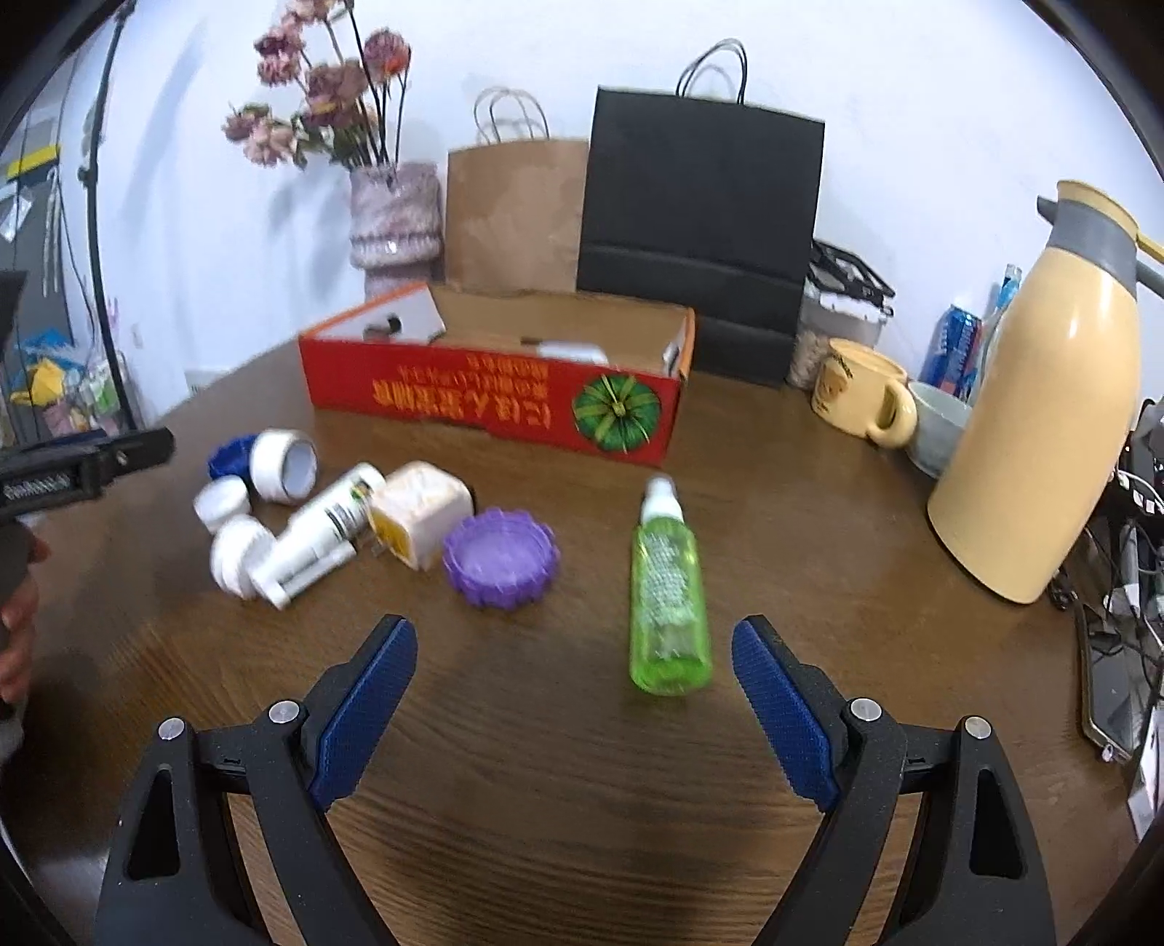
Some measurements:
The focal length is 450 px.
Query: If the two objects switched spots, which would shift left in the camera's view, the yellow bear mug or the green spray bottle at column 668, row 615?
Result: the yellow bear mug
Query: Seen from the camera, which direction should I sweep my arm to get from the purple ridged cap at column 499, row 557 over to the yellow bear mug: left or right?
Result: right
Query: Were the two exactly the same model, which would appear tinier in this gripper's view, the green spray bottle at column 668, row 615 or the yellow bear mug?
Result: the yellow bear mug
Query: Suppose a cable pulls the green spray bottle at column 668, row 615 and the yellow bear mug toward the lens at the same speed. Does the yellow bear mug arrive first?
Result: no
